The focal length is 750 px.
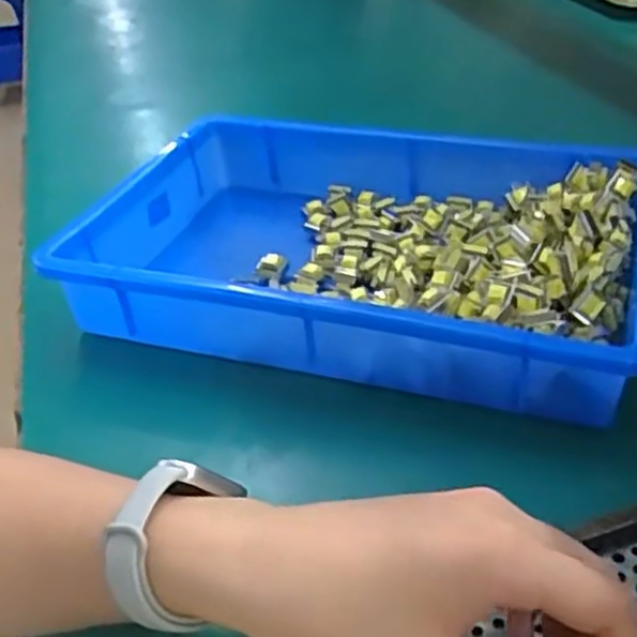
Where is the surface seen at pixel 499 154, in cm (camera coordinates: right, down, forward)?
(13.5, -12.2, 55.4)

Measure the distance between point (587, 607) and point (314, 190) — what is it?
0.46 metres

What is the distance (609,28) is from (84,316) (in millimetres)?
770

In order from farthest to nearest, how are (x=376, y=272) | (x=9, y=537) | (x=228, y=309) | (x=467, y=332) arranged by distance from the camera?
(x=376, y=272) → (x=228, y=309) → (x=467, y=332) → (x=9, y=537)

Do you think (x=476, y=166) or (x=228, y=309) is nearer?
(x=228, y=309)

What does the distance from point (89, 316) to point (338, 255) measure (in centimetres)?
17.5

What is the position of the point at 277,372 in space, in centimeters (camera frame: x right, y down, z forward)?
(-2.4, 3.3, 47.0)

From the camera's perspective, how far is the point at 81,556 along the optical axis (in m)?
0.30

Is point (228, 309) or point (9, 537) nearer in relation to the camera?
point (9, 537)

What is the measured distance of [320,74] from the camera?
1645 millimetres

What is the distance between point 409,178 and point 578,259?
0.612 ft

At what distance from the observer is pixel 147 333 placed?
19.08 inches

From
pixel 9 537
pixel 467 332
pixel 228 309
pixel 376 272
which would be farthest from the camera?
pixel 376 272

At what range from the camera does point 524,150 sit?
21.48 inches

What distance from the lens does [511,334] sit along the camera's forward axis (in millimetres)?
377

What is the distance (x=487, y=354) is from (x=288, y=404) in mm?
128

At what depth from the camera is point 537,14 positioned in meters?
1.04

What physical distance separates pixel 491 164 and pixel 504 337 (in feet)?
0.73

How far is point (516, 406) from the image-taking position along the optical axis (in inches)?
16.31

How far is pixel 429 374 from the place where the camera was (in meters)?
0.42

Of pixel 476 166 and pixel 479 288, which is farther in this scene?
pixel 476 166

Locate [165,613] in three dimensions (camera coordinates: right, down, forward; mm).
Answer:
(-56, 109, 279)

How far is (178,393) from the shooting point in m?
0.47
